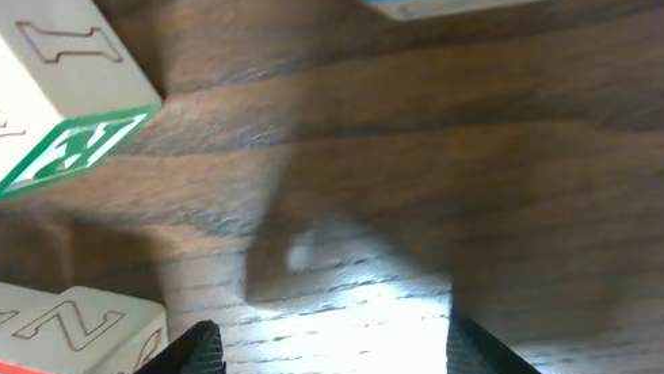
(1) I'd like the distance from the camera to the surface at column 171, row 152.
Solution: 0.101 m.
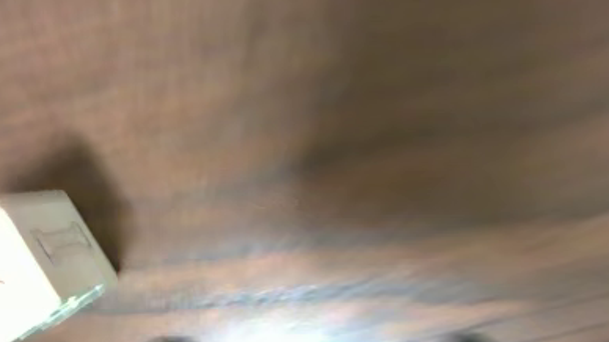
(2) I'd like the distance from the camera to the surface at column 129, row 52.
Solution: 0.151 m.
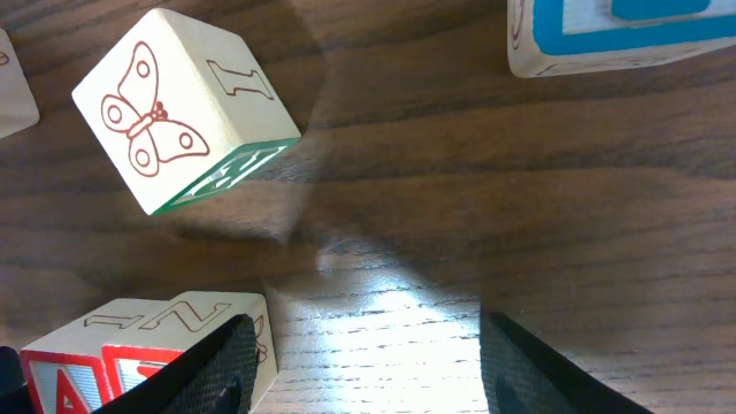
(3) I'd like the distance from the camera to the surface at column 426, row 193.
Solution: 0.093 m.
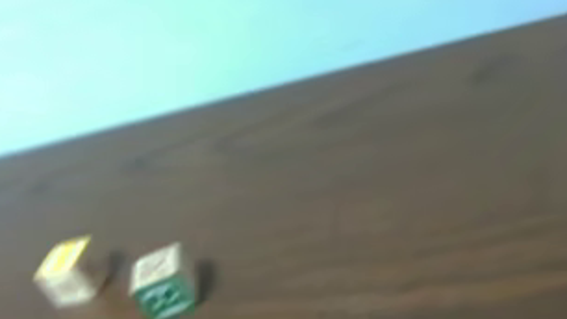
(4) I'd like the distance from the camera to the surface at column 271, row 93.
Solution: 0.625 m.
